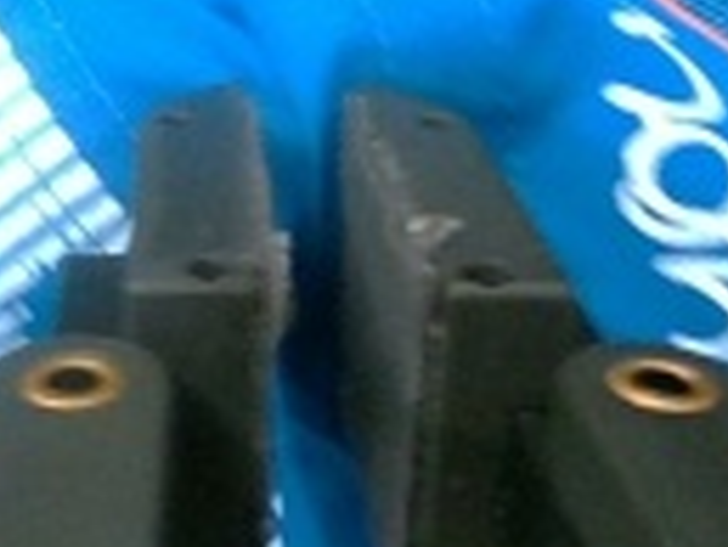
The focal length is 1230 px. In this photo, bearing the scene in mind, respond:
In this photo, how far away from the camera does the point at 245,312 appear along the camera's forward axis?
8.0 cm

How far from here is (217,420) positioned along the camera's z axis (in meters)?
0.081

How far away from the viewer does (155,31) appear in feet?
0.431

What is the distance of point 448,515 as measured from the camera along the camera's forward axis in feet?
0.281

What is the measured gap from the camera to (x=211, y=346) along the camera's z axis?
8.0cm

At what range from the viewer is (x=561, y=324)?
80 millimetres

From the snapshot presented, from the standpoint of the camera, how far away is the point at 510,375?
81 mm
